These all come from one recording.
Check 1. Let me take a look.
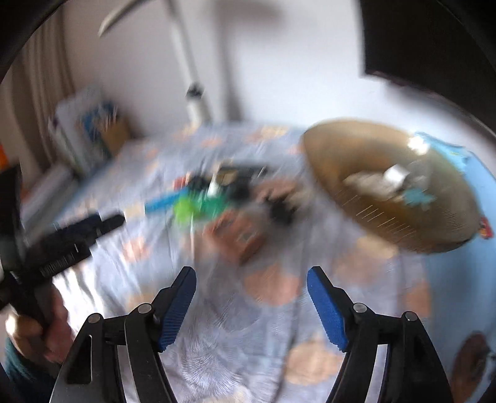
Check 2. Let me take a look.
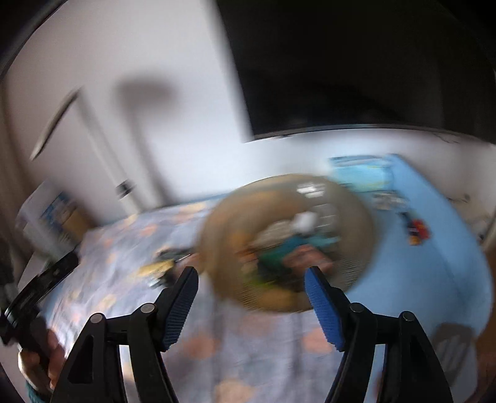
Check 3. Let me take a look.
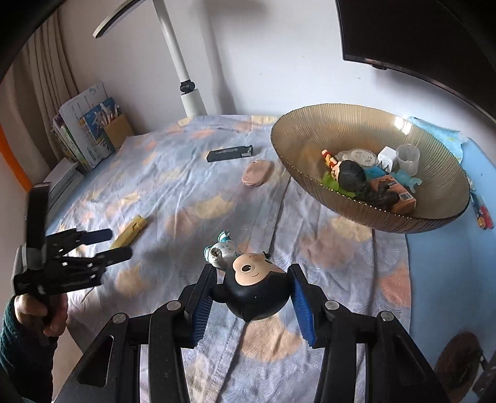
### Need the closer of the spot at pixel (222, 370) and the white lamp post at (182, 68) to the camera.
spot at pixel (222, 370)

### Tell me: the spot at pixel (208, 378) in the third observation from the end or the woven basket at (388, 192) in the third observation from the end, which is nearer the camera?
spot at pixel (208, 378) in the third observation from the end

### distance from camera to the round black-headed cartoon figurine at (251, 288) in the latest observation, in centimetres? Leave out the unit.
9.6

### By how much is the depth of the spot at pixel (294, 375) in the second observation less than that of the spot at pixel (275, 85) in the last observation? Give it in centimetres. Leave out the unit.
18.8

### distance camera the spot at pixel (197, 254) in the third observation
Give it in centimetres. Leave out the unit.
20.7

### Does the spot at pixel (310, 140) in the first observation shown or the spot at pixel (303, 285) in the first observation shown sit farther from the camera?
spot at pixel (310, 140) in the first observation shown

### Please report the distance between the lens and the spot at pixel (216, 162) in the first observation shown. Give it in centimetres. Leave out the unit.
34.8

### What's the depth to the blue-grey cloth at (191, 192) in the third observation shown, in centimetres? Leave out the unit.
28.5

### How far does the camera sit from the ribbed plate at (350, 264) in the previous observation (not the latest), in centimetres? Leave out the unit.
22.2

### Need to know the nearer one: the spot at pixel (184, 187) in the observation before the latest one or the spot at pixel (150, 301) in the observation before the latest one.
spot at pixel (150, 301) in the observation before the latest one

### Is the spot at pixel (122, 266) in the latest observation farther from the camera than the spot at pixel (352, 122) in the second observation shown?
Nope.

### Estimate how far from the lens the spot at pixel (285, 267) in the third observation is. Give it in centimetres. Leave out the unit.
17.9

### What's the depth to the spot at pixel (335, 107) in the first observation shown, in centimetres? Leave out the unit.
34.4

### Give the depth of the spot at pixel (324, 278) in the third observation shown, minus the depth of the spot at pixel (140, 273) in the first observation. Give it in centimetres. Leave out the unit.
-4.0

